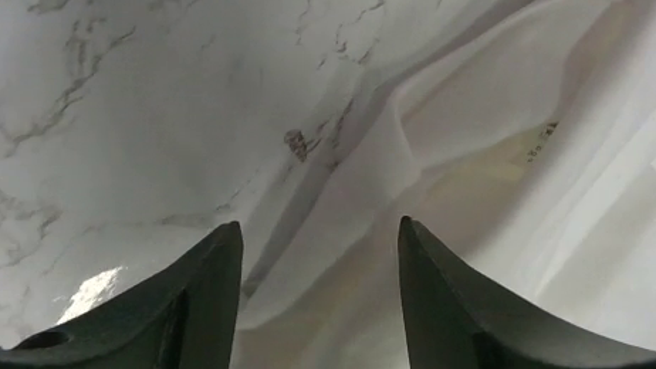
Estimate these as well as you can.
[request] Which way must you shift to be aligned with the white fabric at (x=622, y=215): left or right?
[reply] In the photo, the white fabric at (x=622, y=215) is found to the right of the gripper.
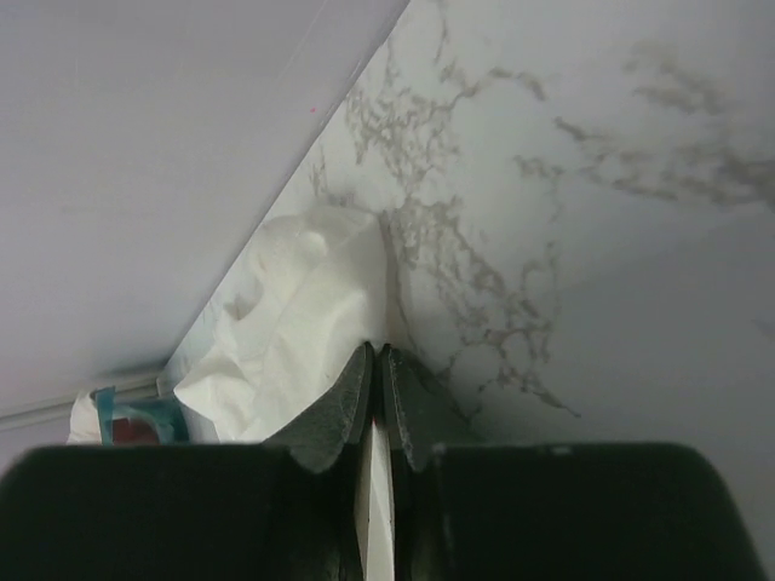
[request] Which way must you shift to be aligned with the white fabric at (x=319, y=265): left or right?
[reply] In the photo, the white fabric at (x=319, y=265) is found to the left of the gripper.
